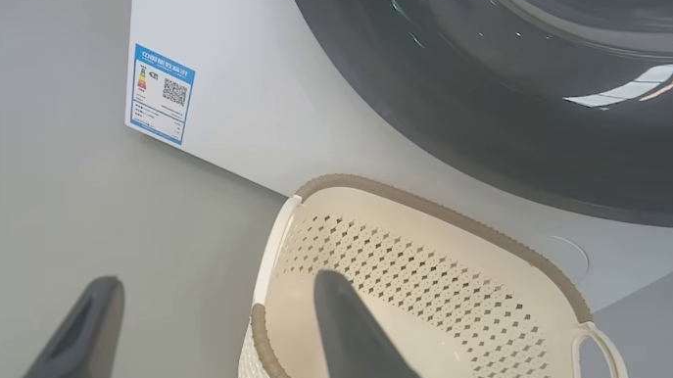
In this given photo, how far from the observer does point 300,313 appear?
479 mm

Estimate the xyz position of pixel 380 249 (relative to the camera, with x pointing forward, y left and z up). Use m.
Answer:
(0.482, -0.041, -0.059)

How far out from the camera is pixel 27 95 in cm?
49.7

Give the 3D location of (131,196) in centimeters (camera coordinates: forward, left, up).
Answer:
(47.5, 21.3, -0.8)

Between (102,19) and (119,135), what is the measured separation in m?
0.217

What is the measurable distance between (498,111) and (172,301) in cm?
31.1

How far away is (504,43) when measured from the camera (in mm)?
348

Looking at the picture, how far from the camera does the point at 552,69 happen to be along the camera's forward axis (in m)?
0.351

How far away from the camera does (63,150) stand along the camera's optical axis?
0.474 meters

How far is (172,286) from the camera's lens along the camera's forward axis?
435 mm

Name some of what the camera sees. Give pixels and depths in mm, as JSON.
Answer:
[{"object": "blue label", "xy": [162, 93], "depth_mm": 465}, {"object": "basket", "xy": [458, 252], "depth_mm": 472}, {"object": "washing machine", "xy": [233, 7], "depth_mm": 388}]

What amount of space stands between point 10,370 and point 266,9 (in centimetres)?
35.7

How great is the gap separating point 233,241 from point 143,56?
207mm

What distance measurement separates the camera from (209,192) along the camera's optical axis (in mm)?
519

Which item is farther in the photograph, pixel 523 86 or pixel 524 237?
pixel 524 237

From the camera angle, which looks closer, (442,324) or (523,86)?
(523,86)

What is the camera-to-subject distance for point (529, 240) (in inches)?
20.18

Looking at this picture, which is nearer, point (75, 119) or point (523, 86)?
point (523, 86)
